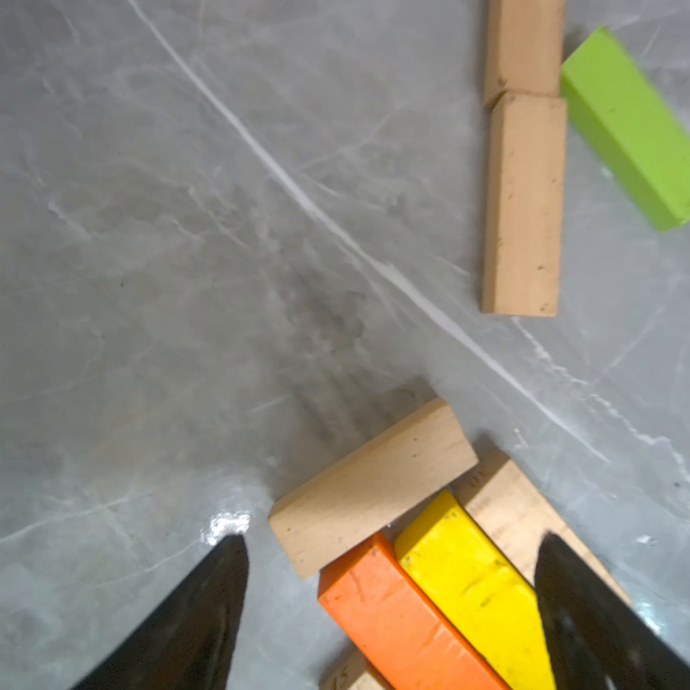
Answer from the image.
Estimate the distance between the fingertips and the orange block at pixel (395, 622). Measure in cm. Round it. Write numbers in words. Seven centimetres
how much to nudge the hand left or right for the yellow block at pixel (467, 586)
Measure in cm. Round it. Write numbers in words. Right: three centimetres
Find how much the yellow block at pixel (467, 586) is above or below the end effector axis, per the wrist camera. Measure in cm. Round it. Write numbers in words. Down: five centimetres
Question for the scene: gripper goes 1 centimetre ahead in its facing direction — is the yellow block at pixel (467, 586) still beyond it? Yep
